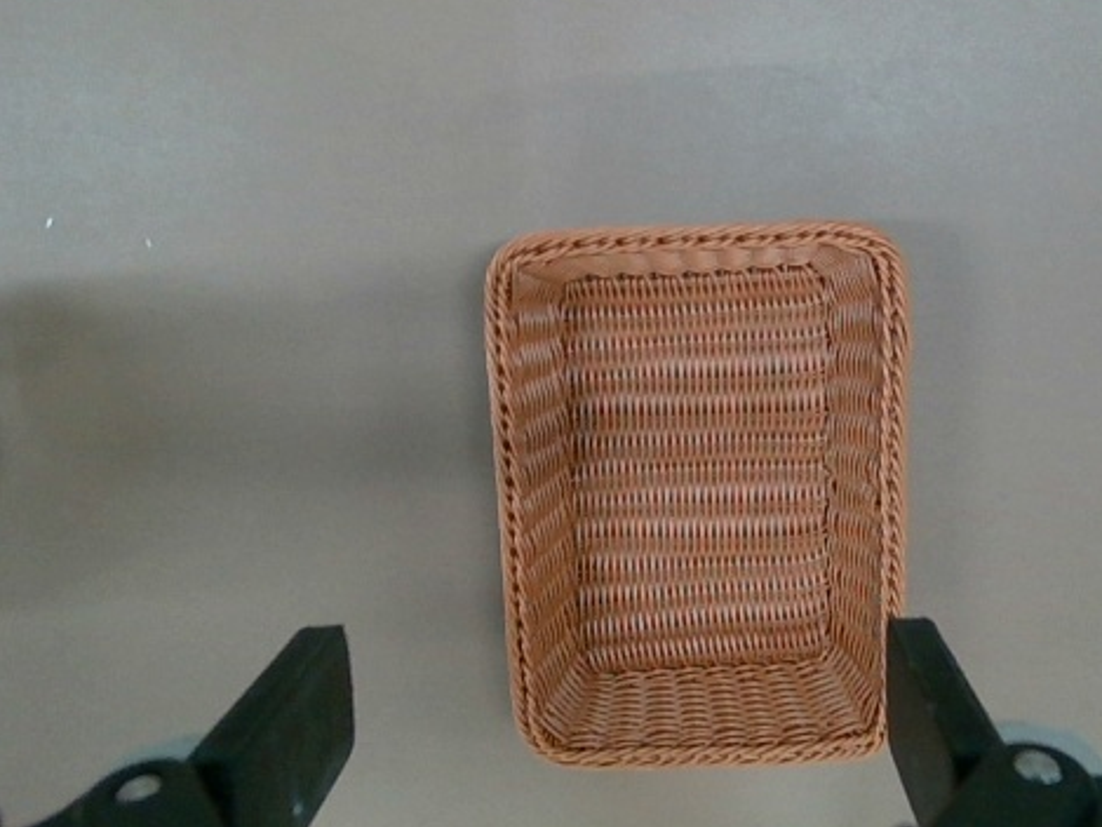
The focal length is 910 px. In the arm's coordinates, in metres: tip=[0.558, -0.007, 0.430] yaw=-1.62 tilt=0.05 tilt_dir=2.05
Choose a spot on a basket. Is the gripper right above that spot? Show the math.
Basket: pixel (699, 384)
Spot straight below the gripper: (687, 306)
Offset right in the image ≈ 0.007 m
Offset up in the image ≈ -0.051 m
Image right, in the arm's axes = (cos(yaw), sin(yaw)) = (cos(-1.62), sin(-1.62)) = (-0.049, -0.999)
Image up, in the arm's axes = (-sin(yaw), cos(yaw)) = (0.999, -0.049)
Move = offset right × image right + offset up × image up = 0.007 × (-0.049, -0.999) + (-0.051) × (0.999, -0.049) = (-0.051, -0.004) m
New position = tip + move = (0.558, -0.007) + (-0.051, -0.004) = (0.507, -0.011) m
Length of the move = √((-0.051)² + (-0.004)²) = 0.051 m
Lined up (within 0.02 m)? 0.051 ≥ 0.02, so no
